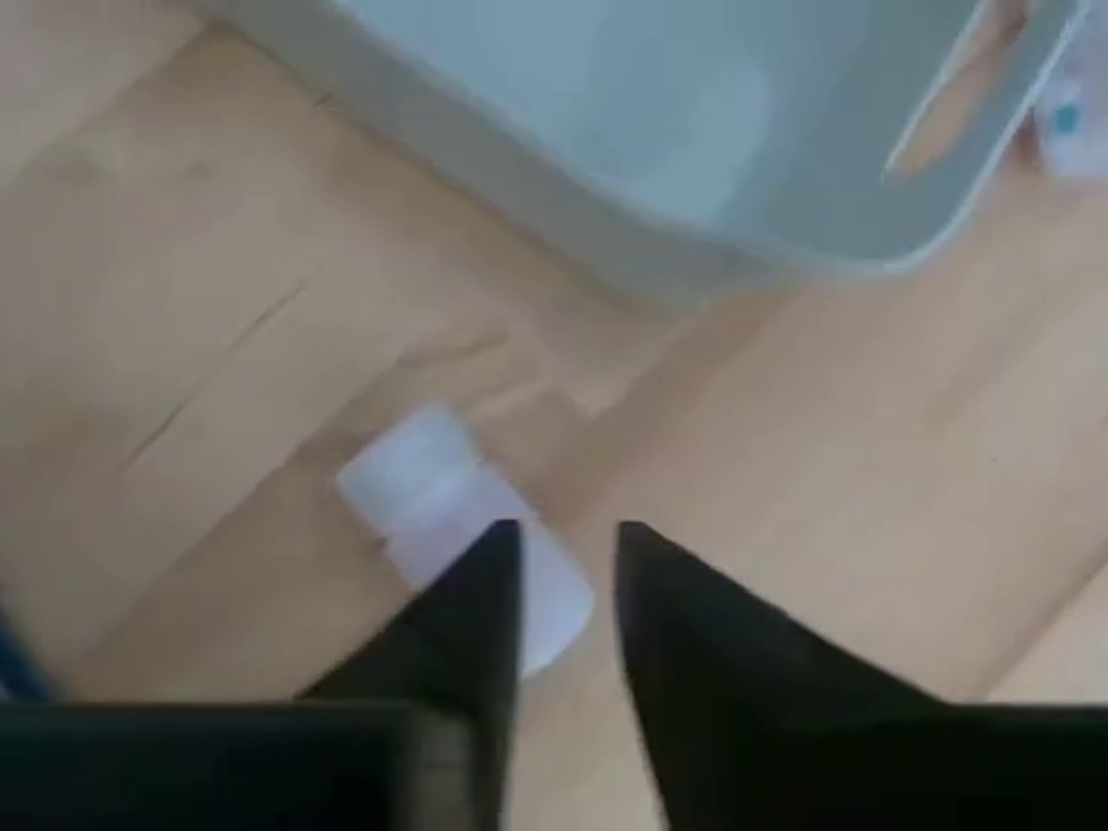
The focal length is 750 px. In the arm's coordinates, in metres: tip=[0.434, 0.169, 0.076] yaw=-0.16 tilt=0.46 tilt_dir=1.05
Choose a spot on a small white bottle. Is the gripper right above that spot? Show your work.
Small white bottle: pixel (430, 495)
Where the gripper would land: (498, 512)
Offset right in the image: about -0.018 m
Offset up in the image: about 0.004 m
Image right, in the arm's axes = (cos(yaw), sin(yaw)) = (cos(-0.16), sin(-0.16)) = (0.987, -0.159)
Image up, in the arm's axes = (-sin(yaw), cos(yaw)) = (0.159, 0.987)
Move = offset right * image right + offset up * image up = -0.018 * (0.987, -0.159) + 0.004 * (0.159, 0.987) = (-0.017, 0.007) m
Target = tip + move = (0.434, 0.169) + (-0.017, 0.007) = (0.417, 0.176) m
Length of the move = sqrt((-0.017)^2 + 0.007^2) = 0.018 m
Lined up (within 0.02 m)? 0.018 < 0.02, so yes
